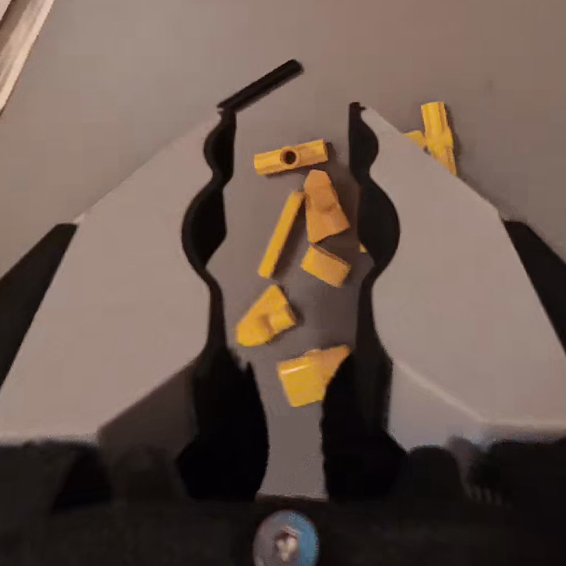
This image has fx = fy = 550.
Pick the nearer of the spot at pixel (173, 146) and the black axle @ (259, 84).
The spot at pixel (173, 146).
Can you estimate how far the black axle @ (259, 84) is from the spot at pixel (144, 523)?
5.9 in.
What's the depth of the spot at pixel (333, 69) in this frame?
6.9 in.
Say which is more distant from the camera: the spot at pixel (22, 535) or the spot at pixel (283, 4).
The spot at pixel (283, 4).
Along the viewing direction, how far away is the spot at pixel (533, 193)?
6.8 in.
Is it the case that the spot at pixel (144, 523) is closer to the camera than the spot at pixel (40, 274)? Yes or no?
Yes.
